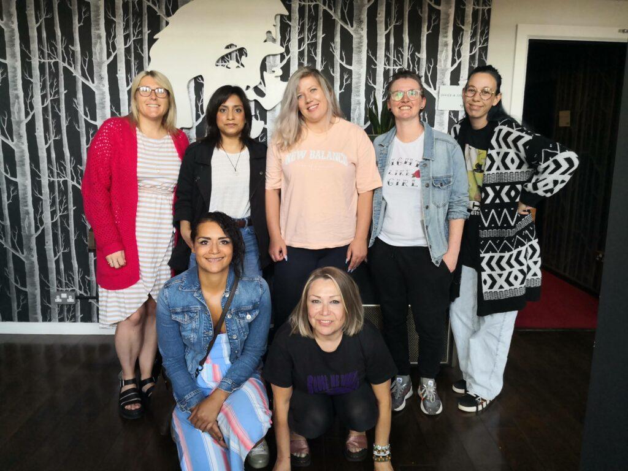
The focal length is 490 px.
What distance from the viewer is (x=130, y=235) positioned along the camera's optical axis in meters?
2.41

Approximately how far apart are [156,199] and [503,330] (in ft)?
6.19

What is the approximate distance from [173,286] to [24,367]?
160 centimetres

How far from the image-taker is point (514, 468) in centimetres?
206

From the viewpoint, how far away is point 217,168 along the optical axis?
2.37 m

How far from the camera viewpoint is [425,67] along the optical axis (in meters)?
3.36

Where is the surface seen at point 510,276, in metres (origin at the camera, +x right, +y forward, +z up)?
(0.96, 2.36, -0.20)

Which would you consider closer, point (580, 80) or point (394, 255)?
point (394, 255)

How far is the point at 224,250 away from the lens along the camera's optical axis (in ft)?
6.70

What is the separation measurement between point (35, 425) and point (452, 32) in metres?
3.41

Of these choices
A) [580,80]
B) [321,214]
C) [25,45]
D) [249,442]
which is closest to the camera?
[249,442]

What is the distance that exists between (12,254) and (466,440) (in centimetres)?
323

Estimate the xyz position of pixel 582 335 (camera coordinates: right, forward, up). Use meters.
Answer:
(1.99, 3.60, -0.74)

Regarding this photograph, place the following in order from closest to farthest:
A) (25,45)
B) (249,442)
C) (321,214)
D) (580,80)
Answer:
(249,442), (321,214), (25,45), (580,80)

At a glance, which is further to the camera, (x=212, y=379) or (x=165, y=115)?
(x=165, y=115)

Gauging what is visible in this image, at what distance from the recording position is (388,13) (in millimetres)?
3297

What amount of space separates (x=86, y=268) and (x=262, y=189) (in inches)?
72.6

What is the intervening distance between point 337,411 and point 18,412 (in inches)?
64.5

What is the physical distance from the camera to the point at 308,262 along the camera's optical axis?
2.29 meters

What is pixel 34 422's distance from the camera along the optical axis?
7.79 feet

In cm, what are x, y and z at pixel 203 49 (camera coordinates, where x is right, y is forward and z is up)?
(-75, 327, 126)

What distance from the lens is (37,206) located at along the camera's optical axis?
343 cm

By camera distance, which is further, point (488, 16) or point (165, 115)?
point (488, 16)
